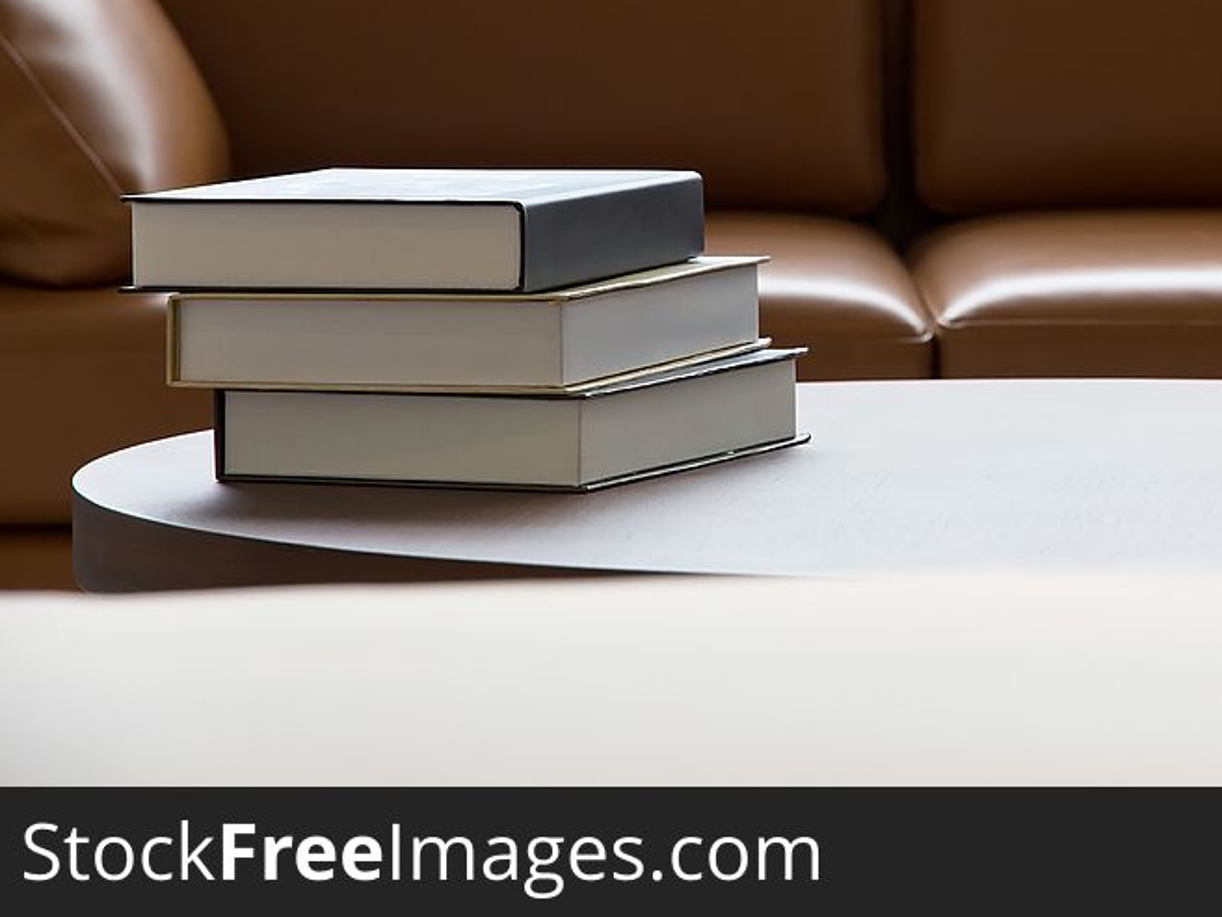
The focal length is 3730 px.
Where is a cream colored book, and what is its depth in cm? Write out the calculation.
Position in the image: (467, 335)
Opposite edges: (166, 352), (752, 318)
Size in the image = √((752 − 166)² + (352 − 318)²) = 587 px
True size ≈ 23.9 cm
Distance from the camera = focal length × true size / size in the image = 3730 × 23.9 / 587 = 151.9 cm
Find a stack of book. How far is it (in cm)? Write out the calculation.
Position in the image: (464, 326)
Opposite edges: (134, 287), (798, 354)
Size in the image = √((798 − 134)² + (354 − 287)²) = 667 px
True size ≈ 27.2 cm
Distance from the camera = focal length × true size / size in the image = 3730 × 27.2 / 667 = 152.1 cm
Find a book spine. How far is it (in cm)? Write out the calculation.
Position in the image: (612, 233)
Opposite edges: (523, 255), (703, 211)
Size in the image = √((703 − 523)² + (255 − 211)²) = 185 px
True size ≈ 7.6 cm
Distance from the camera = focal length × true size / size in the image = 3730 × 7.6 / 185 = 153.2 cm
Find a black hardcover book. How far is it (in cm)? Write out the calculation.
Position in the image: (417, 229)
Opposite edges: (132, 240), (702, 224)
Size in the image = √((702 − 132)² + (240 − 224)²) = 570 px
True size ≈ 23.1 cm
Distance from the camera = focal length × true size / size in the image = 3730 × 23.1 / 570 = 151.2 cm
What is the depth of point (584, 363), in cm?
150.1
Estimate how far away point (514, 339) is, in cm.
149.7
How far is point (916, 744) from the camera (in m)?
0.870
